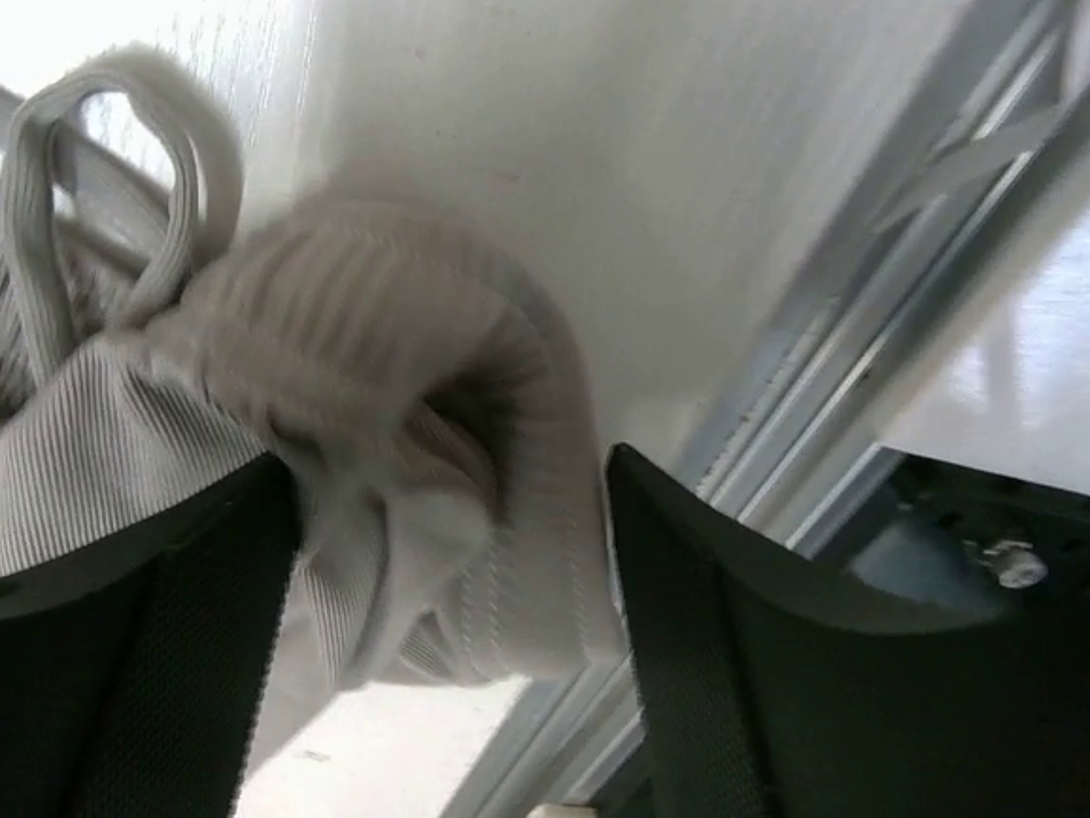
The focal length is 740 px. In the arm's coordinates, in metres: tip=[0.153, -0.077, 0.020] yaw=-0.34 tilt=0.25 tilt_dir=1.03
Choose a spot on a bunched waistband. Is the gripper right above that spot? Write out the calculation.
Bunched waistband: pixel (393, 403)
Where the gripper would land: (454, 458)
Error right in the image ≈ -0.010 m
Error up in the image ≈ 0.023 m
Image right, in the arm's axes = (cos(yaw), sin(yaw)) = (cos(-0.34), sin(-0.34)) = (0.943, -0.333)
Image up, in the arm's axes = (-sin(yaw), cos(yaw)) = (0.333, 0.943)
Move = error right × image right + error up × image up = -0.010 × (0.943, -0.333) + 0.023 × (0.333, 0.943) = (-0.002, 0.025) m
Target = tip + move = (0.153, -0.077) + (-0.002, 0.025) = (0.151, -0.052) m
Length of the move = √((-0.002)² + 0.025²) = 0.025 m
Lined up (within 0.02 m)? 0.025 ≥ 0.02, so no
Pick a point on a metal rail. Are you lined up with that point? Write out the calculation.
Metal rail: pixel (864, 329)
Where the gripper would land: (454, 458)
Error right in the image ≈ 0.100 m
Error up in the image ≈ 0.006 m
Image right, in the arm's axes = (cos(yaw), sin(yaw)) = (cos(-0.34), sin(-0.34)) = (0.943, -0.333)
Image up, in the arm's axes = (-sin(yaw), cos(yaw)) = (0.333, 0.943)
Move = error right × image right + error up × image up = 0.100 × (0.943, -0.333) + 0.006 × (0.333, 0.943) = (0.096, -0.028) m
Target = tip + move = (0.153, -0.077) + (0.096, -0.028) = (0.249, -0.105) m
Length of the move = √(0.096² + (-0.028)²) = 0.100 m
Lined up (within 0.02 m)? 0.100 ≥ 0.02, so no
